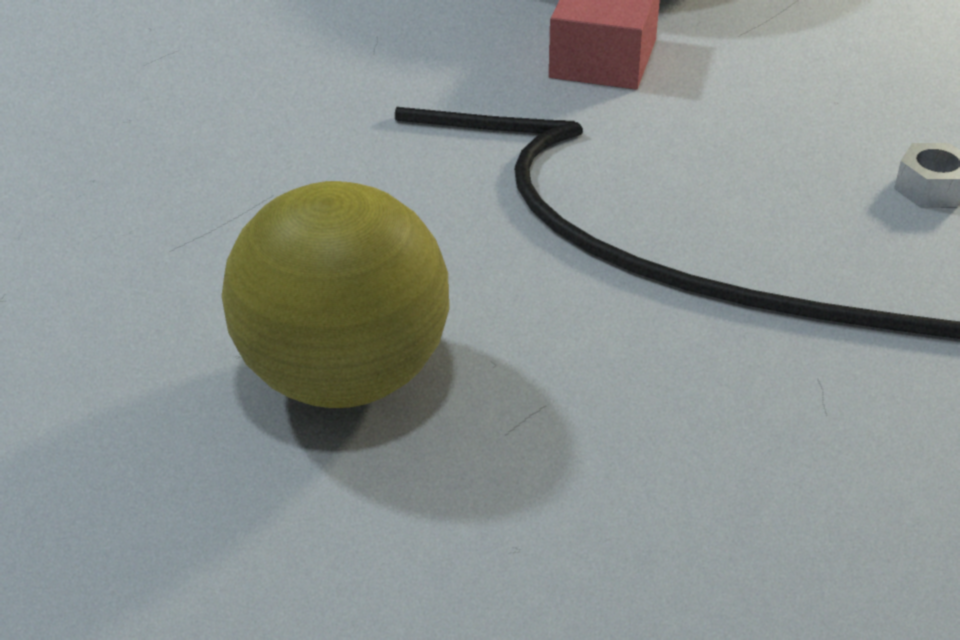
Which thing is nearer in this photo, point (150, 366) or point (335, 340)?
point (335, 340)

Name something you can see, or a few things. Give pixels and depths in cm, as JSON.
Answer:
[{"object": "block", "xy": [602, 41], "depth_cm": 58.8}, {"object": "nut", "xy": [930, 175], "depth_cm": 52.2}]

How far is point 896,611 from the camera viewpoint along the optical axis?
0.381 metres

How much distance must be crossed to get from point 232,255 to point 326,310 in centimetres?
4.2

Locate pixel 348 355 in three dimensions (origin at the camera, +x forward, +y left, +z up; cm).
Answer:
(40.3, 4.0, -1.1)

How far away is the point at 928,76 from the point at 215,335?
1.128 ft

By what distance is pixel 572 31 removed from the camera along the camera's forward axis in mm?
589

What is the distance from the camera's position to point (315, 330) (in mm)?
399

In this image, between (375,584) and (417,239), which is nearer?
(375,584)

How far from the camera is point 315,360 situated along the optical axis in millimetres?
403

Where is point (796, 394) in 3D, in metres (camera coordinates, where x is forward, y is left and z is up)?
(0.449, -0.106, -0.025)

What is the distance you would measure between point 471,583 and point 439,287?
92mm

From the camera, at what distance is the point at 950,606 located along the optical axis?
38.2 centimetres

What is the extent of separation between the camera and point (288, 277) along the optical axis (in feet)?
1.309

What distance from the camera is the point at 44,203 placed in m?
0.537

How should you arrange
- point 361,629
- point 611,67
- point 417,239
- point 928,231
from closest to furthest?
point 361,629 → point 417,239 → point 928,231 → point 611,67

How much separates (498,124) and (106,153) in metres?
0.166

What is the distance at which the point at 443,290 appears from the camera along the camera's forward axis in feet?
1.389
